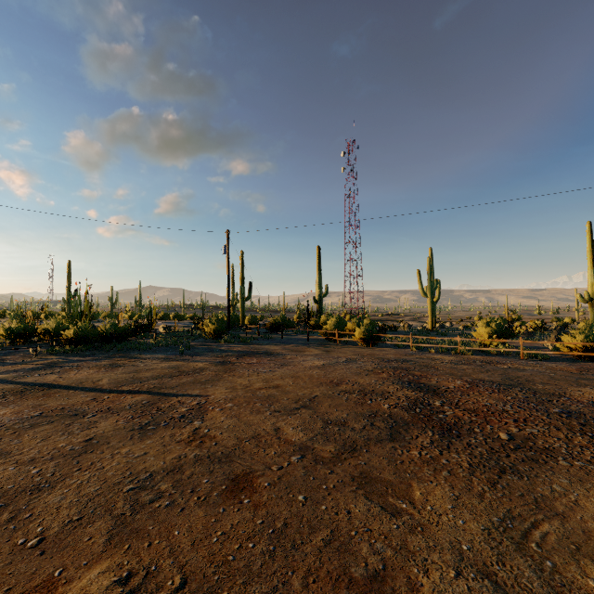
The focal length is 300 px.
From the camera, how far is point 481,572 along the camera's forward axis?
2.39m

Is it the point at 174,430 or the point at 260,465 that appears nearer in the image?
the point at 260,465

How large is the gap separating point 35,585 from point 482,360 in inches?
579

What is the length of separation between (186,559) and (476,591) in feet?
7.59

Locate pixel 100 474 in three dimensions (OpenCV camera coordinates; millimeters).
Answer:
(-2551, 2310, 3859)

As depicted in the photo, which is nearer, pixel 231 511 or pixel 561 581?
pixel 561 581

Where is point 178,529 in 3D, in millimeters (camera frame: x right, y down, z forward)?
(-1163, 2286, 2920)

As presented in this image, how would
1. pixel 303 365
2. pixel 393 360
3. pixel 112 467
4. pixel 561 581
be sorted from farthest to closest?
pixel 393 360
pixel 303 365
pixel 112 467
pixel 561 581

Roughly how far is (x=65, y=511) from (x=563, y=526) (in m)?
5.09

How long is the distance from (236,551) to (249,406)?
385cm

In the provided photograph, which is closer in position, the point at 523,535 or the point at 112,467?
the point at 523,535

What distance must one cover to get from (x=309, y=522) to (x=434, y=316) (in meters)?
36.2

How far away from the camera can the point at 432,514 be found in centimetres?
304

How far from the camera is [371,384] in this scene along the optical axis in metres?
8.15

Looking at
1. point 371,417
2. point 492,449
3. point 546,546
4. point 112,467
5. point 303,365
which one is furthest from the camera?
point 303,365

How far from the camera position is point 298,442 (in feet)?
15.4

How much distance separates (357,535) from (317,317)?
30.3 metres

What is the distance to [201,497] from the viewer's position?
3.38 m

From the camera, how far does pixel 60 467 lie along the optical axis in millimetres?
4102

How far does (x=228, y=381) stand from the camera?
8992mm

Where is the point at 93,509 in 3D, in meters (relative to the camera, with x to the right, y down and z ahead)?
(-2.21, 2.31, 3.23)

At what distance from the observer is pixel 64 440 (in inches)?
194

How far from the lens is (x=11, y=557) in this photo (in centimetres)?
264
